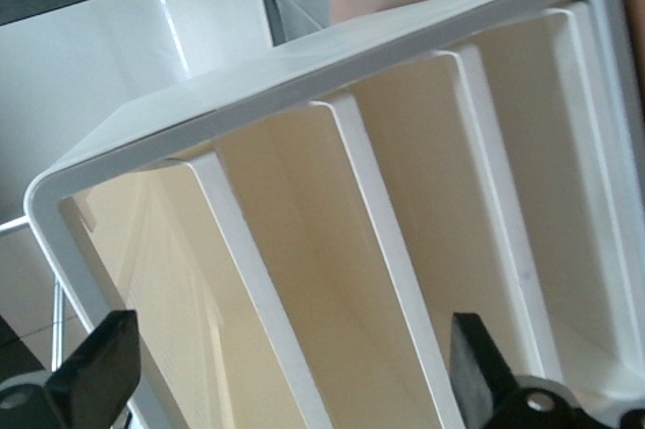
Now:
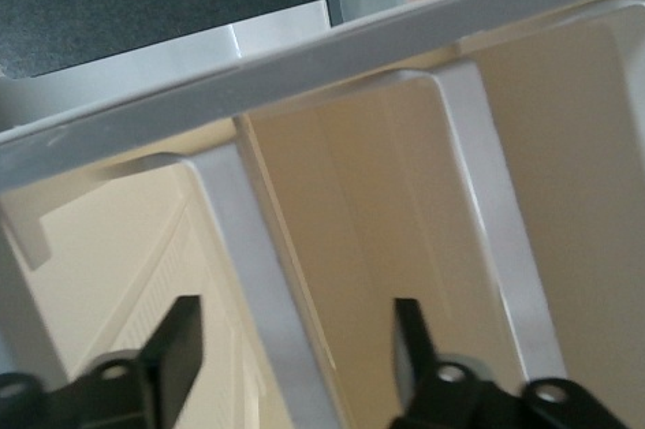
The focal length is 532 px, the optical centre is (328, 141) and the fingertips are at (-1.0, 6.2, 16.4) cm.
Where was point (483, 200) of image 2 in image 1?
[364, 186]
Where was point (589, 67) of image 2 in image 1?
[431, 81]
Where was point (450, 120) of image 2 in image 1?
[340, 132]
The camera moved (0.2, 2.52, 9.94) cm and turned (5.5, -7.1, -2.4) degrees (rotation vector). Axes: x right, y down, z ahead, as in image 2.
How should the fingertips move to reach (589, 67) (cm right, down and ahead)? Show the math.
Match in image 1: (431, 81)
Lens distortion: small
Corrected for the turn = (431, 81) rotated by (-5.5, 7.1, 2.4) degrees = (502, 137)
Disparity in x = 502 − 589 = -87 px
Pixels from centre = 502 − 328 = 174 px
Depth = (focal length × move right − pixels from centre × move ahead) ÷ disparity = (532 × 0.2 − 174 × 9.94) ÷ (-87) = (106.4 − 1729.56) ÷ (-87) = -1623.16 ÷ (-87) = 18.7 cm
Right of the camera = (x − centre x) × depth ÷ focal length = (589 − 328) × 18.7 ÷ 532 = 9.2 cm
Down from the camera = (y − centre y) × depth ÷ focal length = (67 − 141) × 18.7 ÷ 532 = -2.6 cm
From the fingertips = (right, down, depth) − fingertips = (9.2, -2.6, 18.7) − (-1.0, 6.2, 16.4) = (10.2, -8.8, 2.3) cm
Would closing now pinch that exact spot? no
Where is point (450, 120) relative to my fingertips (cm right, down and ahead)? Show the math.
Match in image 1: (340, 132)
Lens distortion: small
Corrected for the turn = (340, 132) rotated by (-5.5, 7.1, 2.4) degrees = (406, 185)
Disparity in y = 185 − 120 = 65 px
Pixels from centre = 185 − 141 = 44 px
Depth = (focal length × move down − pixels from centre × move ahead) ÷ disparity = (532 × 2.52 − 44 × 9.94) ÷ 65 = (1340.64 − 437.36) ÷ 65 = 903.28 ÷ 65 = 13.9 cm
Right of the camera = (x − centre x) × depth ÷ focal length = (450 − 328) × 13.9 ÷ 532 = 3.2 cm
Down from the camera = (y − centre y) × depth ÷ focal length = (120 − 141) × 13.9 ÷ 532 = -0.5 cm
From the fingertips = (right, down, depth) − fingertips = (3.2, -0.5, 13.9) − (-1.0, 6.2, 16.4) = (4.2, -6.7, -2.5) cm
Would closing now pinch that exact spot? no
